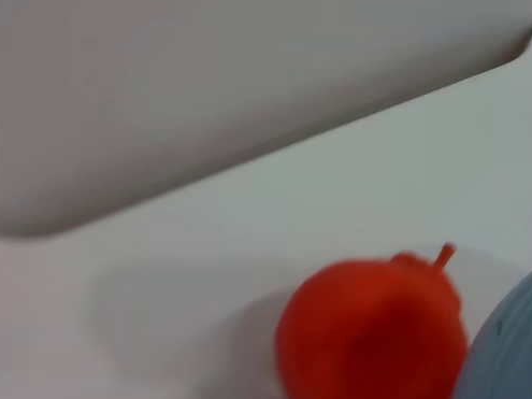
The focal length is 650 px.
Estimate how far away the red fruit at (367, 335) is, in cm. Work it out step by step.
Physical span: about 8.0 cm
Opposite edges: (275, 349), (462, 321)
Span in the image = sqrt((462 - 275)^2 + (349 - 321)^2) = 189 px
Depth = focal length * physical span / span in the image = 650 * 8.0 / 189 = 27.5 cm
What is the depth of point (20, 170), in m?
0.324
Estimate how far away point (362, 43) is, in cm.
37.5
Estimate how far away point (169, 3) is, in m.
0.284
